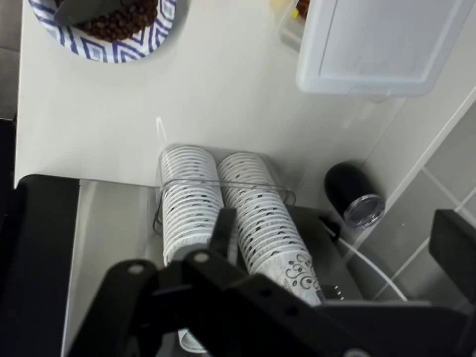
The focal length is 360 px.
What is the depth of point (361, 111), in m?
0.642
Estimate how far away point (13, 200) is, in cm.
50.7
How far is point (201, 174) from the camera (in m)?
0.536
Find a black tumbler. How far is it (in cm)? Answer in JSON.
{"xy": [355, 200], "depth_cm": 64.0}
